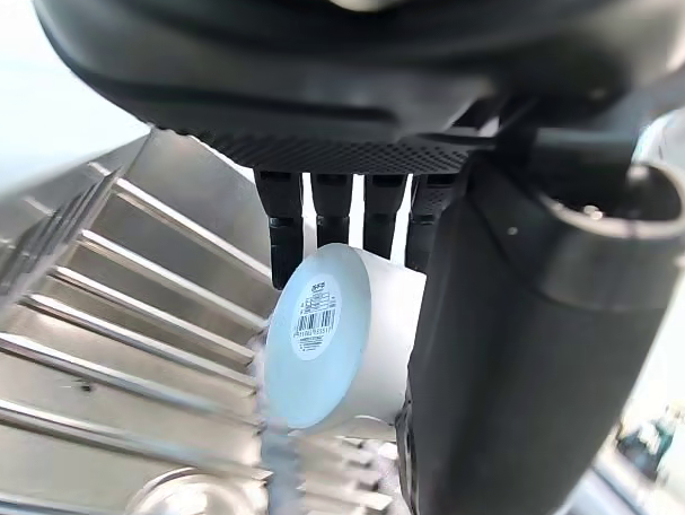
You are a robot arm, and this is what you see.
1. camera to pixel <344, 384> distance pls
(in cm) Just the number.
9.0
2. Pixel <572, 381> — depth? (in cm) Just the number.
4.7
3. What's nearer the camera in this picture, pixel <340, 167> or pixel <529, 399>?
pixel <529, 399>
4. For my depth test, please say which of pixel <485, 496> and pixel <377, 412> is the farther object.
pixel <377, 412>
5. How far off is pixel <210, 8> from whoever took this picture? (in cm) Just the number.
4.1
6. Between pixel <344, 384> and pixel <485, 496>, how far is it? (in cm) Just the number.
4.1
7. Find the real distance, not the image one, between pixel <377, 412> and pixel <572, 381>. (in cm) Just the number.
5.7
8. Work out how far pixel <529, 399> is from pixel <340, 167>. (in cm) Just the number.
6.5
